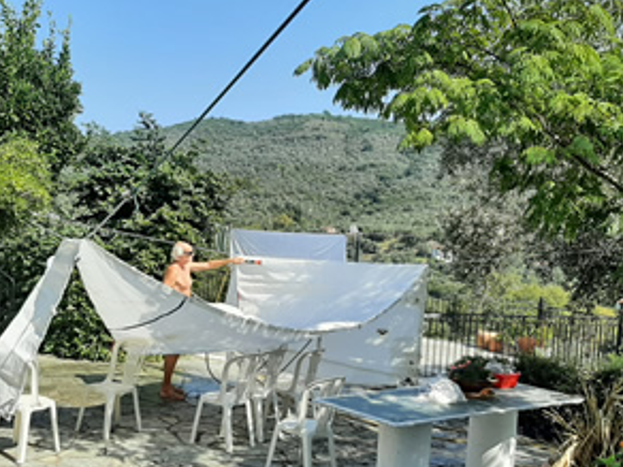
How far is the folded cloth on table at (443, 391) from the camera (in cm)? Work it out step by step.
Endpoints: (425, 393), (464, 393)
Actual size ≈ 24.4 cm
Apparent size = 464 - 425 = 39 px
Focal length ≈ 730 px
Depth = focal length × actual size / apparent size = 730 × 24.4 / 39 = 456.7 cm
